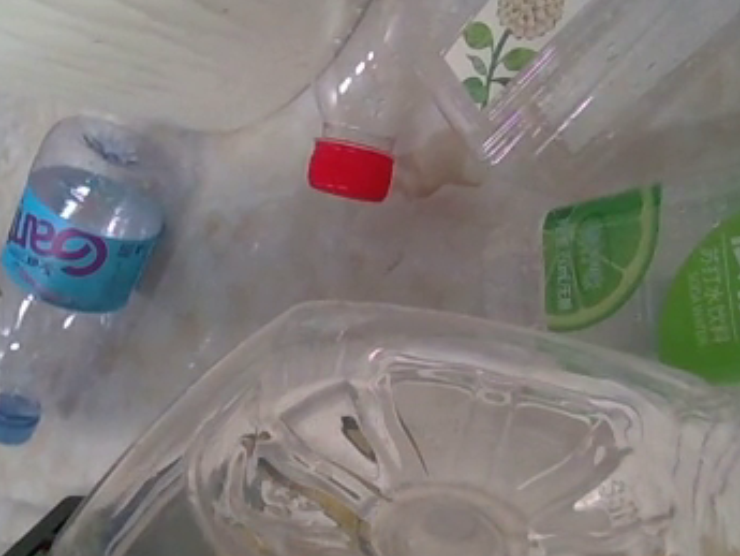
1. Say how far pixel (505, 239) is from pixel (108, 220). Answer in mm. Format: JSON
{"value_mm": 216}
2. Is pixel (410, 44) more in the foreground than pixel (116, 168)? Format: JSON
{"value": true}
3. Say the depth of pixel (365, 24). Answer in mm. Format: JSON
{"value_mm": 378}
4. Along the viewing direction, how far away is pixel (108, 220) in mm? Format: JSON
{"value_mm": 430}
5. Pixel (333, 230) is how far from the camera in mm? Format: JSON
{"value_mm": 379}
